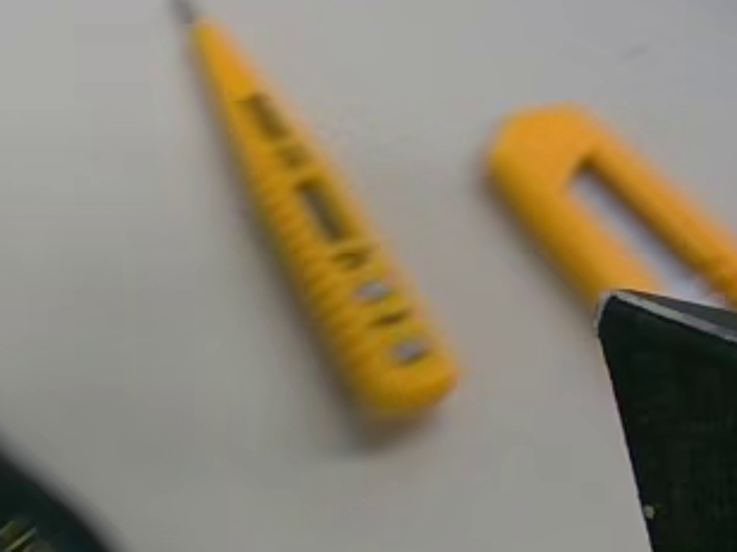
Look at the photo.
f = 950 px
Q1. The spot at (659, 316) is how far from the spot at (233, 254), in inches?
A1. 5.8

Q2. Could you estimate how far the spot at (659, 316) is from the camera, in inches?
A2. 3.7

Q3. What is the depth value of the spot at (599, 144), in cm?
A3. 24.0

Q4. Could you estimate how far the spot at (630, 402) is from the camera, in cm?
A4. 9.9

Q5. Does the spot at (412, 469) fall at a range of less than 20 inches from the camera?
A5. yes

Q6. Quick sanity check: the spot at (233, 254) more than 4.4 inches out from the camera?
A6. yes

